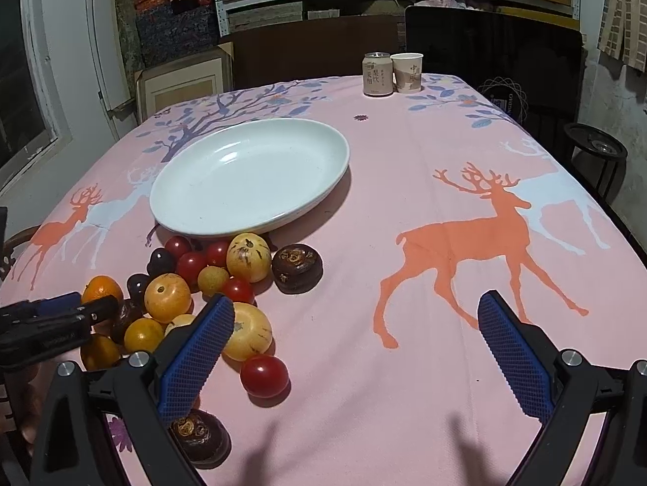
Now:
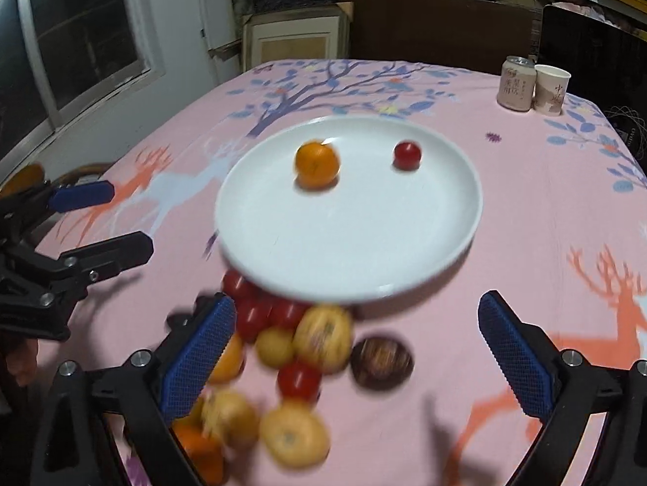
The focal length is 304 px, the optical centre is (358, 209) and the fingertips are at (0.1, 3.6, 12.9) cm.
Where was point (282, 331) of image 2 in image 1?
[216, 263]
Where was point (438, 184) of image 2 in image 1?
[316, 150]
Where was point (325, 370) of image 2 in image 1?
[254, 279]
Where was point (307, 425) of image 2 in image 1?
[249, 314]
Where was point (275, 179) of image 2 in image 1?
[192, 177]
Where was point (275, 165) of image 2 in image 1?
[191, 167]
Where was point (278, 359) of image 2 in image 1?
[217, 283]
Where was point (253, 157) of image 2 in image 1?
[171, 167]
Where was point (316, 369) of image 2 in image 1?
[248, 278]
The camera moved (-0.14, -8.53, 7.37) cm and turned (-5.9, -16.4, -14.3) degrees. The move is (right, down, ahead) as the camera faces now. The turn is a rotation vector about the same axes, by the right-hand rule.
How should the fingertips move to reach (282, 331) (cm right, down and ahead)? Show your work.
Same point in image 1: (216, 263)
Lens distortion: large, but it has little effect on this depth
With the camera's turn undone = (216, 263) rotated by (5.9, 16.4, 14.3) degrees = (308, 205)
Disparity in y = 205 - 331 = -126 px
Pixels from centre = 205 - 209 = -4 px
Depth = (focal length * move down - pixels from centre * move ahead) / disparity = (304 * (-8.53) - (-4) * 7.37) / (-126) = (-2593.12 - (-29.48)) / (-126) = -2563.64 / (-126) = 20.3 cm
Right of the camera ~ -5.5 cm
Down from the camera ~ 8.8 cm
From the fingertips = (right, down, depth) - fingertips = (-5.5, 8.8, 20.3) - (0.1, 3.6, 12.9) = (-5.6, 5.2, 7.4) cm
Between the fingers? no
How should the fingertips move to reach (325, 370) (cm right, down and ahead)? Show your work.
Same point in image 1: (254, 279)
Lens distortion: too large to triangulate
Estimated depth ~ 17.5 cm
Right of the camera ~ -2.1 cm
Down from the camera ~ 10.3 cm
From the fingertips = (right, down, depth) - fingertips = (-2.1, 10.3, 17.5) - (0.1, 3.6, 12.9) = (-2.2, 6.7, 4.6) cm
Between the fingers? no
